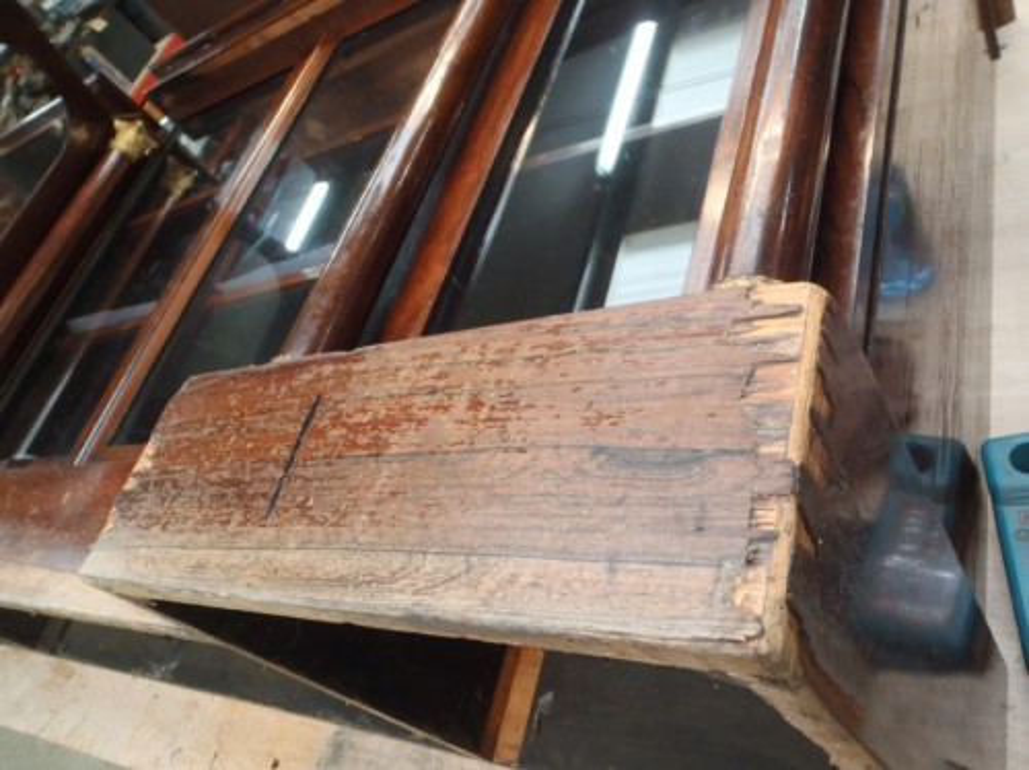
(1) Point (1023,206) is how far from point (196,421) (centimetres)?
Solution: 61.2 centimetres
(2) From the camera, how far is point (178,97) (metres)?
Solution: 1.077 metres
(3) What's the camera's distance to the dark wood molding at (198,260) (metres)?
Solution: 0.824 metres
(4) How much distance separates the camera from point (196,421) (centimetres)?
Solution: 45.9 centimetres
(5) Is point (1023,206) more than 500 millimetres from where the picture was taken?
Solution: Yes
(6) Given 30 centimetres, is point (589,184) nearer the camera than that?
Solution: No
